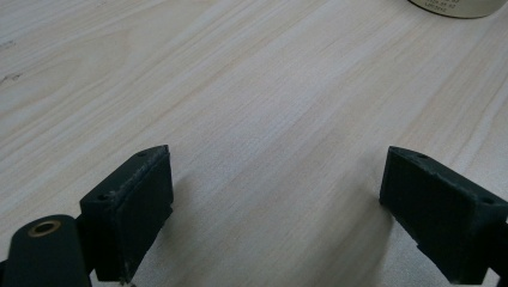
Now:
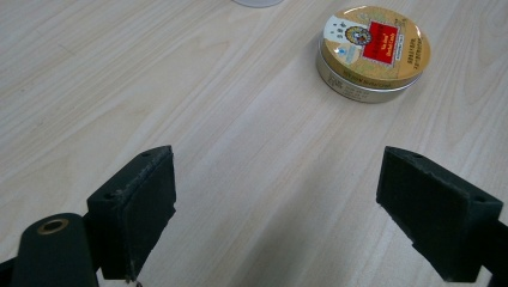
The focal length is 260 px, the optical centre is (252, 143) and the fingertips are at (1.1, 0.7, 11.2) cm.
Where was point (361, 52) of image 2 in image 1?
out of view
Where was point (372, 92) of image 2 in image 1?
[463, 0]
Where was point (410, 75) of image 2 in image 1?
out of view
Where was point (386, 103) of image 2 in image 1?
[476, 20]
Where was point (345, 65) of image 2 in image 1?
out of view
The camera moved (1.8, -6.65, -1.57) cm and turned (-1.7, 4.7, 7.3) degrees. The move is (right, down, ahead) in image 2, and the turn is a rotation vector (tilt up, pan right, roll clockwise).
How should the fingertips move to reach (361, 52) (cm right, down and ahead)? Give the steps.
Same point in image 1: out of view, so can't triangulate
Depth: about 16.5 cm
Right of the camera = (x - centre x) * depth / focal length = (361 - 252) * 16.5 / 260 = 6.9 cm
Down from the camera = (y - centre y) * depth / focal length = (52 - 143) * 16.5 / 260 = -5.8 cm
Offset = (right, down, depth) - fingertips = (6.9, -5.8, 16.5) - (1.1, 0.7, 11.2) = (5.8, -6.5, 5.3) cm
Between the fingers? no
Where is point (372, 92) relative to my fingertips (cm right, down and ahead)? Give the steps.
Same point in image 1: (463, 0)
Lens distortion: small
With the camera's turn undone = (463, 0) rotated by (1.7, -4.7, -7.3) degrees = (414, -25)
Shift in y = -25 - 92 = -117 px
Pixels from centre = -25 - 143 = -168 px
Depth = (focal length * move down - pixels from centre * move ahead) / shift = (260 * (-6.65) - (-168) * (-1.57)) / (-117) = (-1729 - 263.76) / (-117) = -1992.76 / (-117) = 17.0 cm
Right of the camera = (x - centre x) * depth / focal length = (372 - 252) * 17.0 / 260 = 7.8 cm
Down from the camera = (y - centre y) * depth / focal length = (92 - 143) * 17.0 / 260 = -3.3 cm
Offset = (right, down, depth) - fingertips = (7.8, -3.3, 17.0) - (1.1, 0.7, 11.2) = (6.7, -4.0, 5.8) cm
Between the fingers? no
